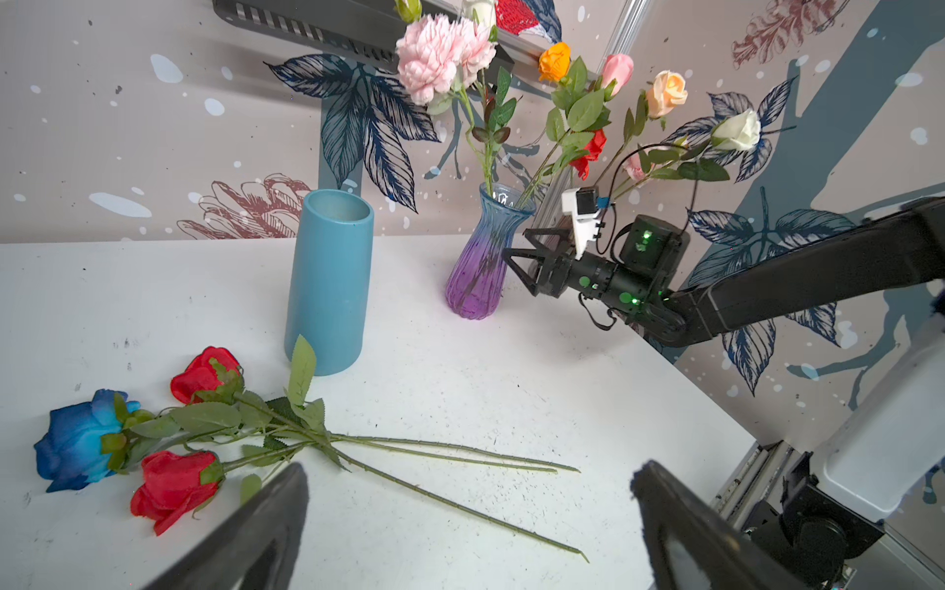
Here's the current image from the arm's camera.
If some code reports x(the blue-to-purple vase at (474, 285)) > x(the white rose at (736, 133)) for this photo, which way across the image, left or right, does its x-axis run?
=> left
In standard pixel coordinates, does the teal cylinder vase at (336, 222) have a smaller x-coordinate than the white rose at (736, 133)?
=> yes
If the teal cylinder vase at (336, 222) were turned to face toward the leaf at (723, 228), which way would it face in the image, right or left?
=> right
Claim one: the blue-to-purple vase at (474, 285) sits left of the leaf at (723, 228). Claim two: the blue-to-purple vase at (474, 285) sits right of the leaf at (723, 228). Which claim is false, the second claim or the first claim?
=> the second claim
